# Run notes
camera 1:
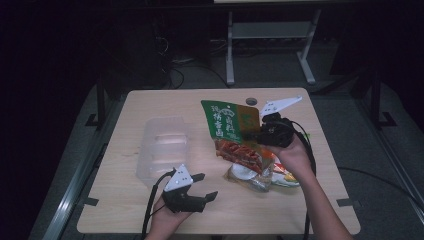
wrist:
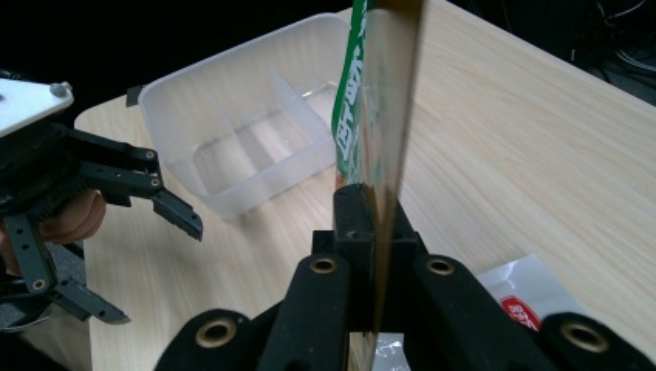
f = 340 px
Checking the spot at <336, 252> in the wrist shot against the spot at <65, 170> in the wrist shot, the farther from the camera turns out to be the spot at <65, 170> in the wrist shot.
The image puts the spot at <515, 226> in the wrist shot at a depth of 30 centimetres.
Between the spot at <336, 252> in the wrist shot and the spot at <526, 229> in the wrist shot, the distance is 28 centimetres.
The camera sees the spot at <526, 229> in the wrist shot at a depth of 30 centimetres.
